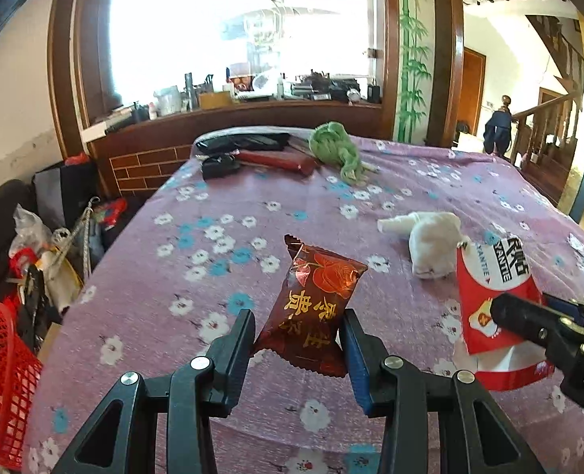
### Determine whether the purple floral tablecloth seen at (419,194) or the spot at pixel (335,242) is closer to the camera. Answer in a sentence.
The spot at pixel (335,242) is nearer the lens.

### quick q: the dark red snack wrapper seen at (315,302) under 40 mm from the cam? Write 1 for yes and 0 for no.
0

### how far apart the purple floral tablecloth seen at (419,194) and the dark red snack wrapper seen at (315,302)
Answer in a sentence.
I get 318 mm.

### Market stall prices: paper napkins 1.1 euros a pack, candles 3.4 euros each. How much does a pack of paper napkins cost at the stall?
1.1 euros

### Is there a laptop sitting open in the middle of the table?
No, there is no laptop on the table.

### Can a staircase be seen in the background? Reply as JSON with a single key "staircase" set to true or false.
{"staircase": true}

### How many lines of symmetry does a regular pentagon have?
A regular pentagon has five lines of symmetry.

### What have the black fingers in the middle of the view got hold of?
They are holding a crumpled, shiny red and orange wrapper.

